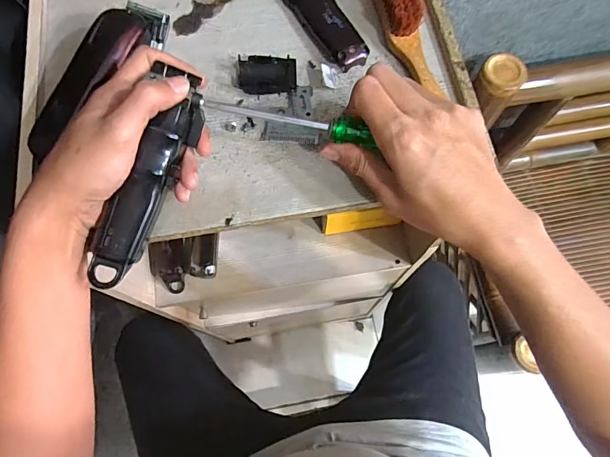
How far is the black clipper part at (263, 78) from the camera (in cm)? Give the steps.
Edges: (236, 75), (296, 75)
Physical size ~ 5.5 cm
Size in the image = 296 - 236 = 60 px
Focal length ~ 420 px
Depth = focal length * physical size / size in the image = 420 * 5.5 / 60 = 38.5 cm
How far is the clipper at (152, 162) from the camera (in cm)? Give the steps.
Edges: (182, 70), (106, 289)
Physical size ~ 17.8 cm
Size in the image = sqrt((182 - 106)**2 + (289 - 70)**2) = 232 px
Depth = focal length * physical size / size in the image = 420 * 17.8 / 232 = 32.2 cm
